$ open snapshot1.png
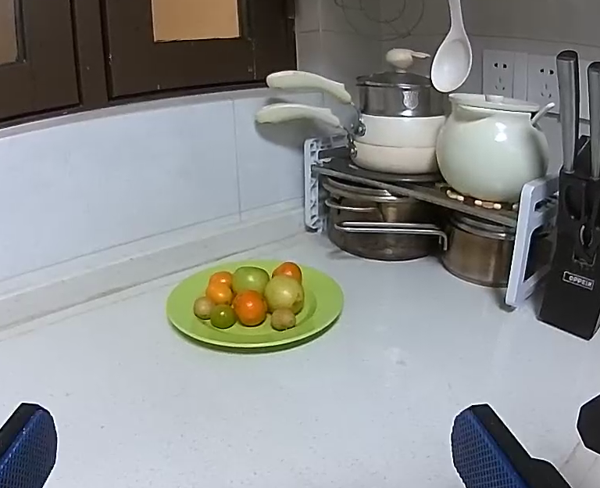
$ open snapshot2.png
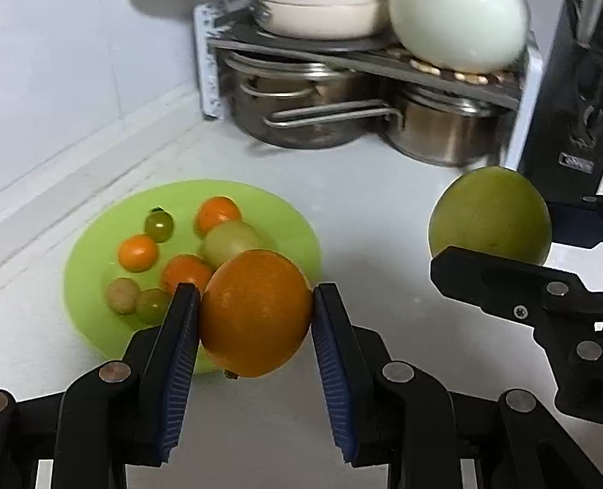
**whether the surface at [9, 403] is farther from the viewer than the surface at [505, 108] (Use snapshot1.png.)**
no

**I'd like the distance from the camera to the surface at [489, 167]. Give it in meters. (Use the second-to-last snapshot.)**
approx. 0.56 metres

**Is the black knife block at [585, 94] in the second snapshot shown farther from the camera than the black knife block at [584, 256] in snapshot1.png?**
no

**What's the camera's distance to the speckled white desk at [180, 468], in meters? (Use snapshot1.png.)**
approx. 0.36 metres

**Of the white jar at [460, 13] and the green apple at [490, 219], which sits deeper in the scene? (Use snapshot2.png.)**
the white jar

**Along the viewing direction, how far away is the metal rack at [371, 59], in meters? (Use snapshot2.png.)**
approx. 0.41 metres

